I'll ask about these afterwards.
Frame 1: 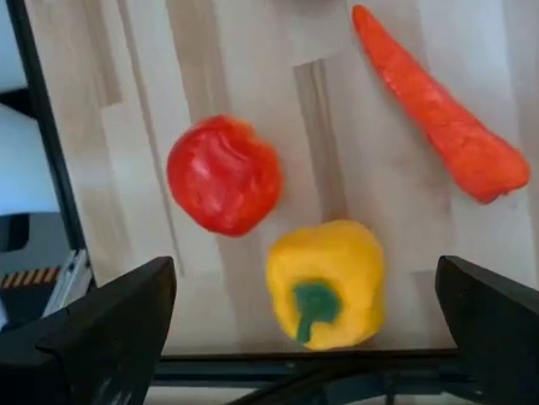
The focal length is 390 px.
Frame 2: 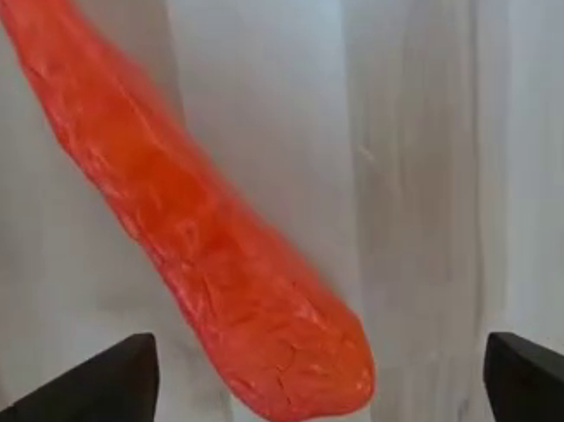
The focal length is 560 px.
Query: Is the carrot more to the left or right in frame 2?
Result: left
